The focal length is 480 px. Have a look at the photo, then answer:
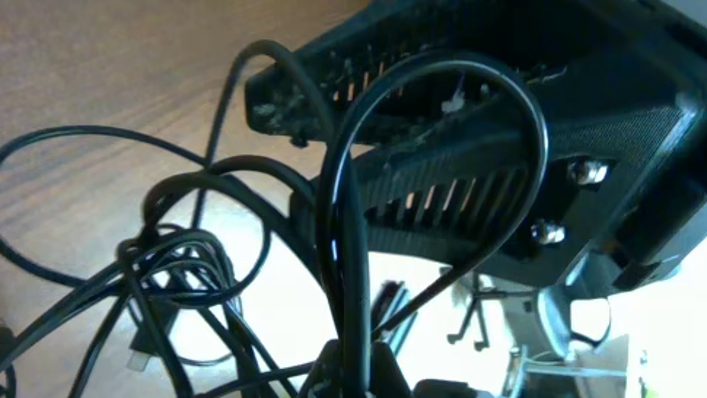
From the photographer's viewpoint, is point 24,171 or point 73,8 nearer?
point 24,171

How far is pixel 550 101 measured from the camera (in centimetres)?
9.4

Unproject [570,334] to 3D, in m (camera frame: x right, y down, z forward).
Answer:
(1.148, 0.716, 2.453)

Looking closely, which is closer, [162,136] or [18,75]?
[18,75]

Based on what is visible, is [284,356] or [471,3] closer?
[471,3]

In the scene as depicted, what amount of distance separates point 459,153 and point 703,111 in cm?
4.9

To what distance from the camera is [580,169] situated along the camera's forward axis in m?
0.103

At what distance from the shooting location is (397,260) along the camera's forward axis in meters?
0.665

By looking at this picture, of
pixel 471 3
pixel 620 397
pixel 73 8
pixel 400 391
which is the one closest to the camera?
pixel 400 391

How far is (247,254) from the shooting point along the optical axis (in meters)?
0.456

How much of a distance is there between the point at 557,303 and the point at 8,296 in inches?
97.67

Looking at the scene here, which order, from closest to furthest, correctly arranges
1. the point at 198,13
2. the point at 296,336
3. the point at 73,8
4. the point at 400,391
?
the point at 400,391, the point at 73,8, the point at 198,13, the point at 296,336

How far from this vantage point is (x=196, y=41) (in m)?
0.441

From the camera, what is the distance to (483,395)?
0.408 meters

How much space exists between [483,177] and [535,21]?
0.055 m

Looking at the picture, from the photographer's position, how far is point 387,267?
643 millimetres

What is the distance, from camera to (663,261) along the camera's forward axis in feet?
0.398

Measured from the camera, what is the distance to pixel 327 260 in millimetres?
88

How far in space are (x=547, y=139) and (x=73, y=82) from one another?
1.187 feet

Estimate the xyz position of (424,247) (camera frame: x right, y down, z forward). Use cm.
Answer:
(1.7, 1.2, 11.4)

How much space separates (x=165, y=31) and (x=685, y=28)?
0.408 meters

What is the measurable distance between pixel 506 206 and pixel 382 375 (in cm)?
5.3

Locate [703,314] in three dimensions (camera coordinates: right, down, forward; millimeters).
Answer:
(2024, 667, 2648)
